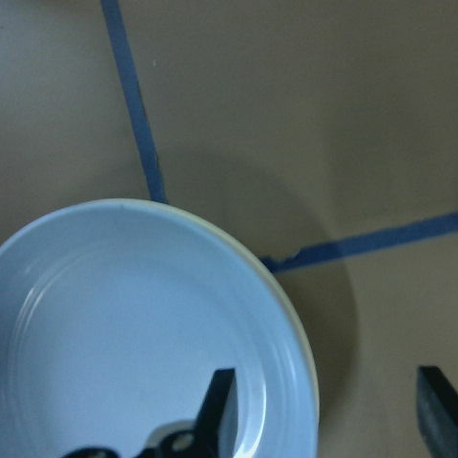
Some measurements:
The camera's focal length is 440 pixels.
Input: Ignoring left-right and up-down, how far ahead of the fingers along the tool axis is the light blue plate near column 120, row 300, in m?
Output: 0.092 meters
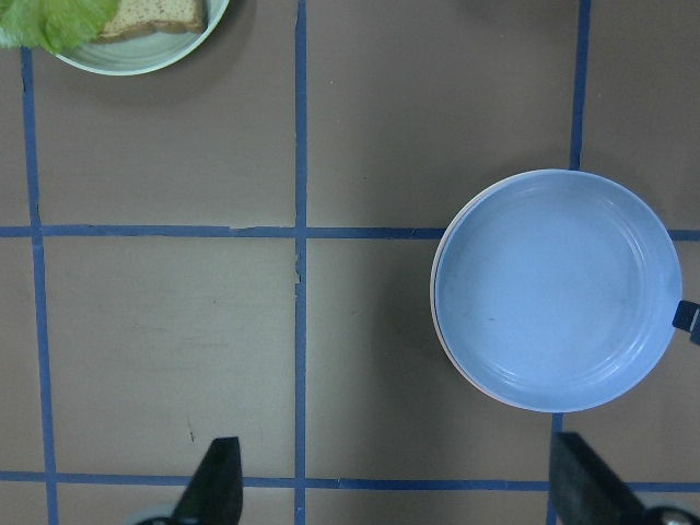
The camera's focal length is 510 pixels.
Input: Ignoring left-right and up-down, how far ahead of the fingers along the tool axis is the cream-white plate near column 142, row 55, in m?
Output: 0.297 meters
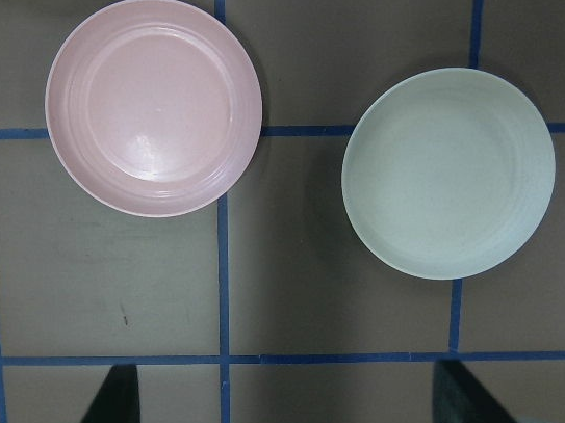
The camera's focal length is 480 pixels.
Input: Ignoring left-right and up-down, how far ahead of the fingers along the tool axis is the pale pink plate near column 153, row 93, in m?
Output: 0.322 meters
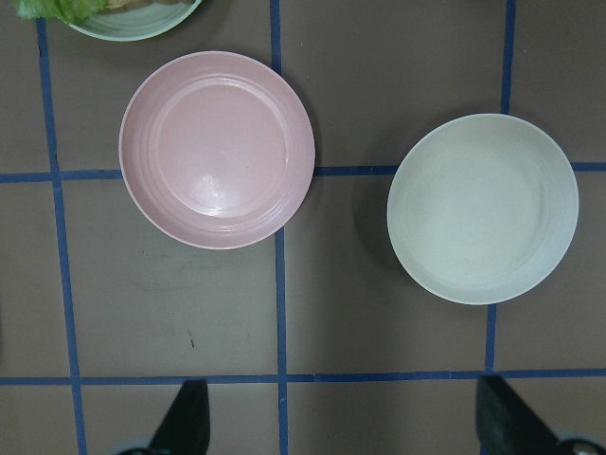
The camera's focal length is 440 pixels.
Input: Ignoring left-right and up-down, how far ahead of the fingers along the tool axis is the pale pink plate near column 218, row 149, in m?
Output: 0.326 meters
